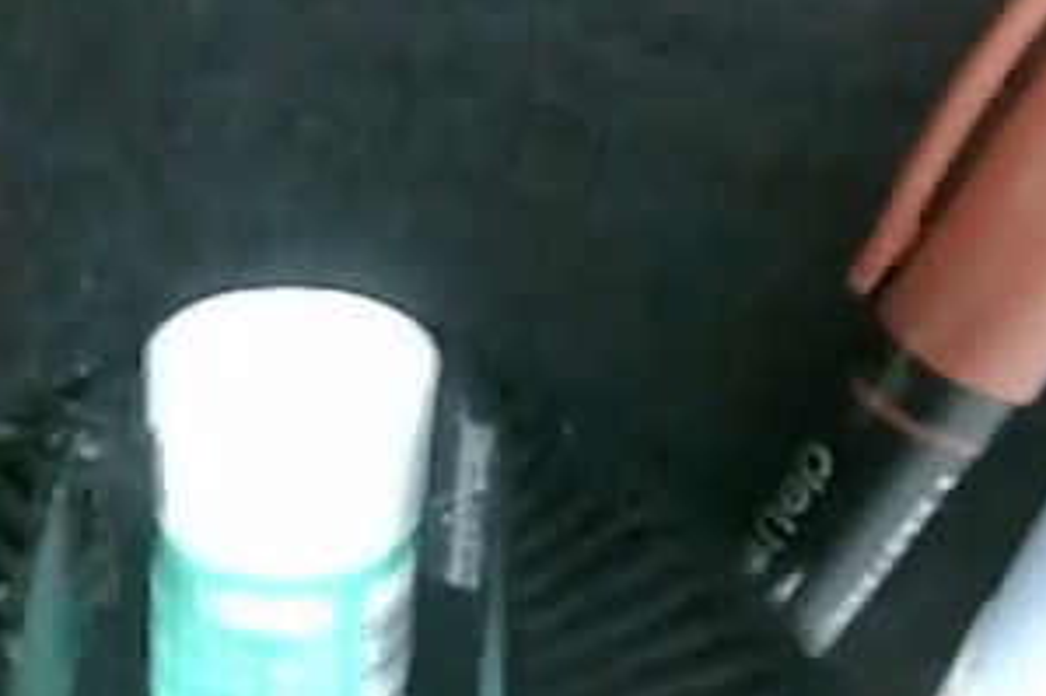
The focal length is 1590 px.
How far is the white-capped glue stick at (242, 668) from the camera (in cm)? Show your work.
Physical span ≈ 2.0 cm
Edges: (152, 668), (407, 668)
Span in the image = 407 − 152 = 255 px
Distance from the camera = focal length × physical span / span in the image = 1590 × 2.0 / 255 = 12.5 cm
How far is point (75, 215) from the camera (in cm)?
11.5
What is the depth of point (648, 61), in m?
0.108
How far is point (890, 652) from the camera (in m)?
0.128
